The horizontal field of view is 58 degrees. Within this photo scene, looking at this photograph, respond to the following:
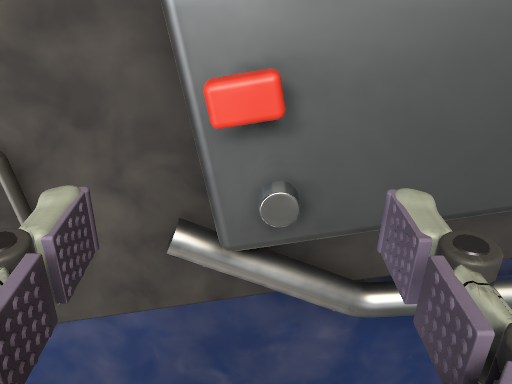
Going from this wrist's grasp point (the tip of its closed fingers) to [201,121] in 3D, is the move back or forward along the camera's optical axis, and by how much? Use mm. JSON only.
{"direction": "forward", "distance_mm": 98}

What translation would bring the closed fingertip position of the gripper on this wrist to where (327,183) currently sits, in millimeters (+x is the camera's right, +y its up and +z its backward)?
(45, 17, -115)

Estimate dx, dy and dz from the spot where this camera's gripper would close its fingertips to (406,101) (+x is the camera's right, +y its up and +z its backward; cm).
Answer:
(8.1, 5.8, -9.4)

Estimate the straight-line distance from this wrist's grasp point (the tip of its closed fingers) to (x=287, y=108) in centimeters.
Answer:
11.2

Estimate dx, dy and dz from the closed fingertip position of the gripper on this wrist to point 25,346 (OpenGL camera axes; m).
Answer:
(-0.046, -0.022, 0.037)

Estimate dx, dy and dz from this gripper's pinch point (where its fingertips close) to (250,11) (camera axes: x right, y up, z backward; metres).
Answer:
(0.003, 0.095, -0.074)

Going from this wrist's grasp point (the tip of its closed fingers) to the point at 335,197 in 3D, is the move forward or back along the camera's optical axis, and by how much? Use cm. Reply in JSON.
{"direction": "forward", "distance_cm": 12.0}

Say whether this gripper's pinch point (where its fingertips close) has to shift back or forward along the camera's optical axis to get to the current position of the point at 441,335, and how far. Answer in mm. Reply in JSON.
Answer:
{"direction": "back", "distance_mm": 36}

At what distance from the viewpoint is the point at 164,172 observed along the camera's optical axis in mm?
299

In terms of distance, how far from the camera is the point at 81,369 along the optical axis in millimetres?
389

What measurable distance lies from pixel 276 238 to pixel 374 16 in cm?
13.0

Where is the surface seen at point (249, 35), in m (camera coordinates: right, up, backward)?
(-0.003, 0.074, -0.218)

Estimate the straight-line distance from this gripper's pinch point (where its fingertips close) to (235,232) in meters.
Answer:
0.130

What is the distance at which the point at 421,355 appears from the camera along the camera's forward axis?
38.7cm

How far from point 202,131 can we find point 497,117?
153 millimetres

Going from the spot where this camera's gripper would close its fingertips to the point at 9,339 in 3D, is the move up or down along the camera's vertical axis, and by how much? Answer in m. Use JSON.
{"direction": "down", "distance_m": 0.019}

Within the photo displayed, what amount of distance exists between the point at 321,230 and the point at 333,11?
0.119m

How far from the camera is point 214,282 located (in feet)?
1.118

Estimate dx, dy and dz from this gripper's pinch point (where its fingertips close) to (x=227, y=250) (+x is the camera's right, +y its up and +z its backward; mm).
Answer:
(-12, -23, -139)

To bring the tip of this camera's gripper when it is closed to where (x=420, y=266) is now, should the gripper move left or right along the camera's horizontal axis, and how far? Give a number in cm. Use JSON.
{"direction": "right", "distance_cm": 4.8}
